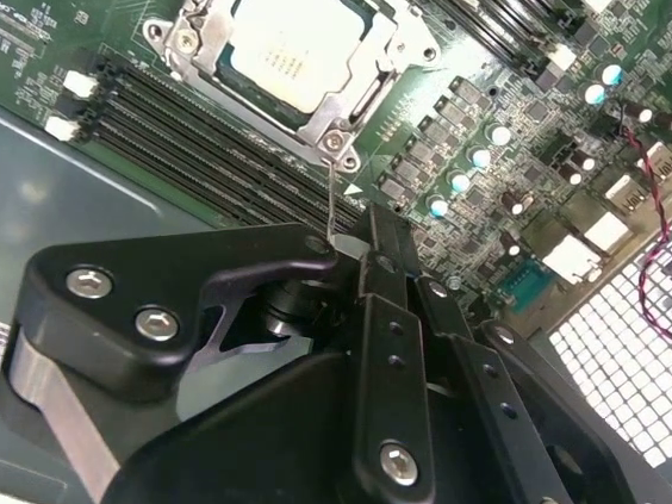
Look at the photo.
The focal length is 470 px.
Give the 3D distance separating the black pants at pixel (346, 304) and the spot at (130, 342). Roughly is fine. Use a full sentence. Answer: I'd need a view that shows the black pants, and this one doesn't.
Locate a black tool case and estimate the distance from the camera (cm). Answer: This photo doesn't show any black tool case.
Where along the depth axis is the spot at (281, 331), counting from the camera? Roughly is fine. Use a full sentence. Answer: Measured from the camera, the spot at (281, 331) is 11 cm away.
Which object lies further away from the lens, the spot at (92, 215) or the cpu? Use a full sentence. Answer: Seen from the camera, of the spot at (92, 215) and the cpu the further one is the spot at (92, 215).
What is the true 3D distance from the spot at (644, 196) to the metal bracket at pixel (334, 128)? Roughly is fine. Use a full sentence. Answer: Taking depth into account, the spot at (644, 196) and the metal bracket at pixel (334, 128) are 14 cm apart.
